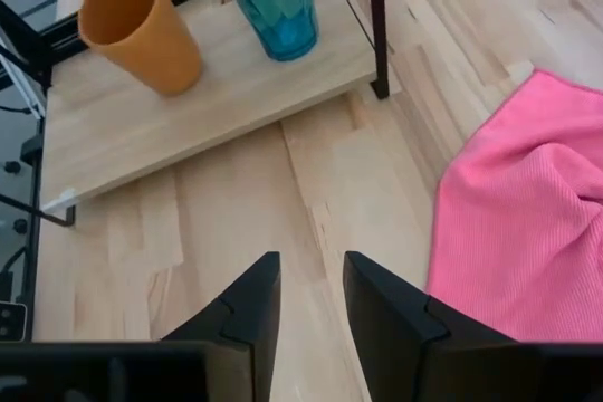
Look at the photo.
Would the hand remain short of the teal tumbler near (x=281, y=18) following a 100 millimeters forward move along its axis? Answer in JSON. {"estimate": true}
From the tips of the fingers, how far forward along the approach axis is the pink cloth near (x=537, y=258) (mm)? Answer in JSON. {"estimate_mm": 138}
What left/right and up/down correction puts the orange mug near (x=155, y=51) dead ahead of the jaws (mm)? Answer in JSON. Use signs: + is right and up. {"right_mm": -131, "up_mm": 71}
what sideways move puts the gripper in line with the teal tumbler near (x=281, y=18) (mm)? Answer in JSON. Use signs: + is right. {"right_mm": -12}
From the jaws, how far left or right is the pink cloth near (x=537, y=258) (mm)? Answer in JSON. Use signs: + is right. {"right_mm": 178}
